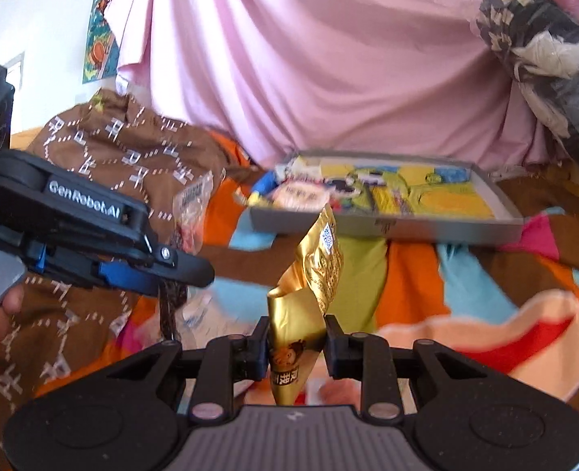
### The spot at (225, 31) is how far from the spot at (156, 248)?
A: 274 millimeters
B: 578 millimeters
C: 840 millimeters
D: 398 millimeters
B

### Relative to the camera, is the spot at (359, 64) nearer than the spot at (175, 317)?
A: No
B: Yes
A

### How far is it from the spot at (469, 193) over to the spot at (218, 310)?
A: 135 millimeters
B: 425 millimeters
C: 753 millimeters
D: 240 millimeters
B

